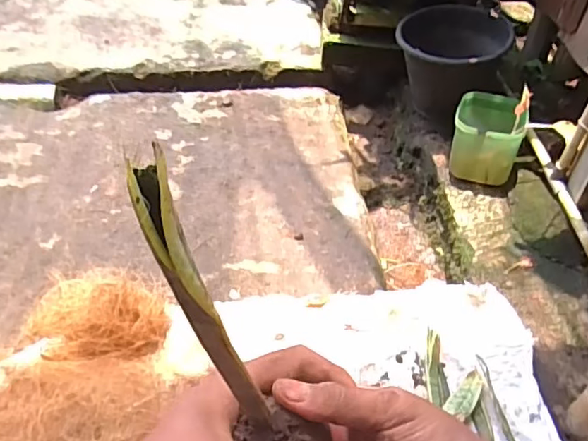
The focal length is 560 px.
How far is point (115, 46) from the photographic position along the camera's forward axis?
166.3cm

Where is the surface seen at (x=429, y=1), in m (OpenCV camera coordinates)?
(0.391, -0.633, 1.575)

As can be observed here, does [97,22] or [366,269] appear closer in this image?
[366,269]

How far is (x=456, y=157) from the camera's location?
4.145ft

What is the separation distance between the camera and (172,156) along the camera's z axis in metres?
1.34

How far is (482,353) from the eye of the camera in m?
0.94

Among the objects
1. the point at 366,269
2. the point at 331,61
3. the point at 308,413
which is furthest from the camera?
the point at 331,61

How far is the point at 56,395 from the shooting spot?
32.03 inches

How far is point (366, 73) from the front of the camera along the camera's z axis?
1.63 m

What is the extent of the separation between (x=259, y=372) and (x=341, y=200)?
0.93 meters

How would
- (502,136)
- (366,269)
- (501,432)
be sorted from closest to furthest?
(501,432) < (366,269) < (502,136)

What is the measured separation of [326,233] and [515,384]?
46.2cm

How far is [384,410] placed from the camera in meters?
0.30

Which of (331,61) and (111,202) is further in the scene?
(331,61)

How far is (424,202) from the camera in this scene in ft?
4.59

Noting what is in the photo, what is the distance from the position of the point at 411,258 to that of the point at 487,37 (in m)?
0.60

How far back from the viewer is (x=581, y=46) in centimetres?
118.0

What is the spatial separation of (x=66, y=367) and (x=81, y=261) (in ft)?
0.87

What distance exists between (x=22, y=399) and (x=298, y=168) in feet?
2.37

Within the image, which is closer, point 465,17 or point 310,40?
point 465,17

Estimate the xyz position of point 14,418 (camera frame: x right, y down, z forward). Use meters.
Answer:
(-0.360, 0.256, 0.766)

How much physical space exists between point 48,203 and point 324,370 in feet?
3.36

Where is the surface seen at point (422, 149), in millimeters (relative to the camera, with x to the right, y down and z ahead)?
(329, -180, 1401)
